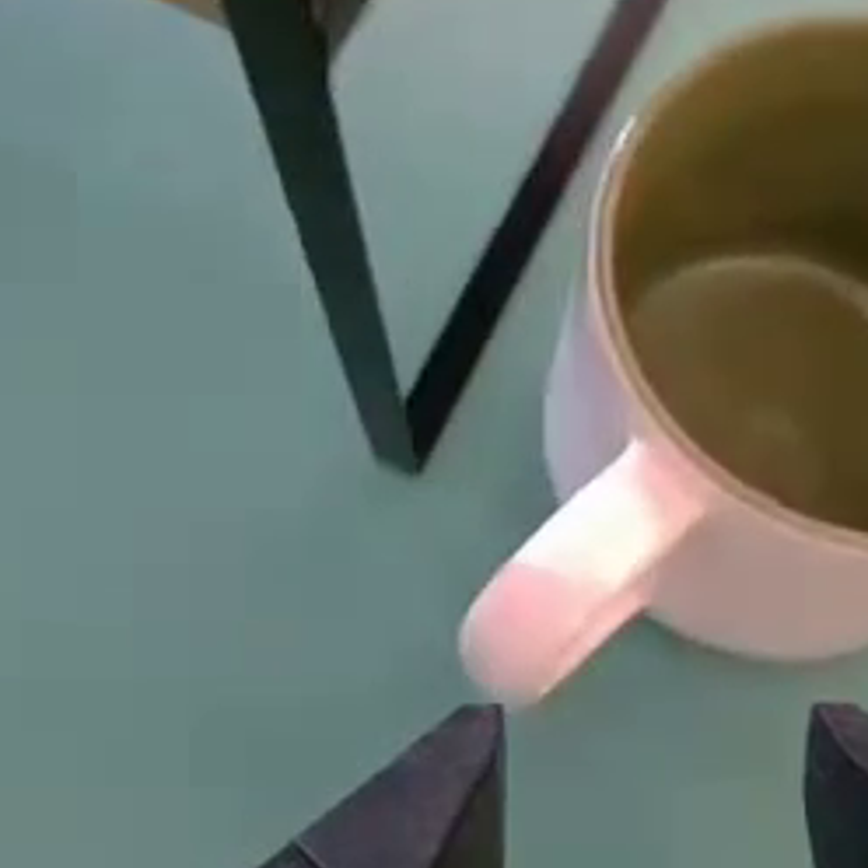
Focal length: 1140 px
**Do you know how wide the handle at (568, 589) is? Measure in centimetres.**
2.0 centimetres.

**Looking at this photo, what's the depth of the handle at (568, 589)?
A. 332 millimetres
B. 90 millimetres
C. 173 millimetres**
C.

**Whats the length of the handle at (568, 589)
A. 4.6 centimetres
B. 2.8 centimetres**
A.

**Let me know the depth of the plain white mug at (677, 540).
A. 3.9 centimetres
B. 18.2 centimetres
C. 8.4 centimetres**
B.

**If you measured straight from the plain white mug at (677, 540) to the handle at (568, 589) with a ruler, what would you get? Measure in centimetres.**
2.1 centimetres.

